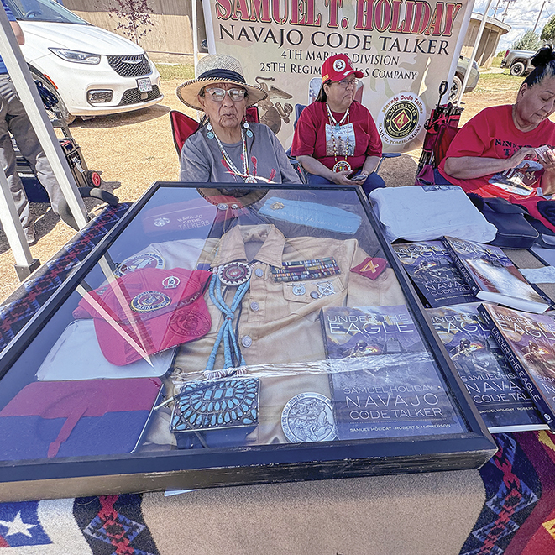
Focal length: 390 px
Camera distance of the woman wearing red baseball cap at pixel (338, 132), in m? 2.165 m from the camera.
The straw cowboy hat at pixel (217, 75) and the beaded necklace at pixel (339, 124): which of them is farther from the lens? The beaded necklace.
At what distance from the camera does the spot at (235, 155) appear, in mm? 1785 mm or so.
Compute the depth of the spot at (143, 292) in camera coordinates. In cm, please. 99.7 cm.
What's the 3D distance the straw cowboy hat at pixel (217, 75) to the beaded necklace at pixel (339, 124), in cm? That's roughly 81.4 cm.
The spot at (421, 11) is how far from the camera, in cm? I'd say 290.2 cm.
